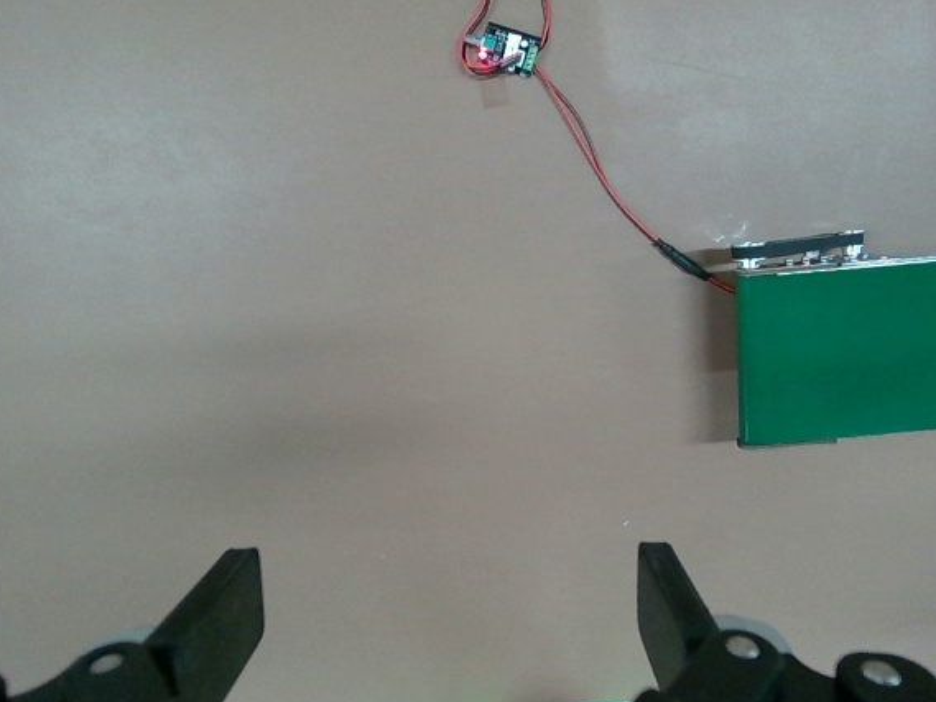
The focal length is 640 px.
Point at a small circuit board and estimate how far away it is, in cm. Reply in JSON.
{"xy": [505, 45], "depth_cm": 55.3}
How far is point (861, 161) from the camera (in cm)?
57.3
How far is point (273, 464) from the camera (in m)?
0.637
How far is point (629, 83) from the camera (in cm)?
56.5
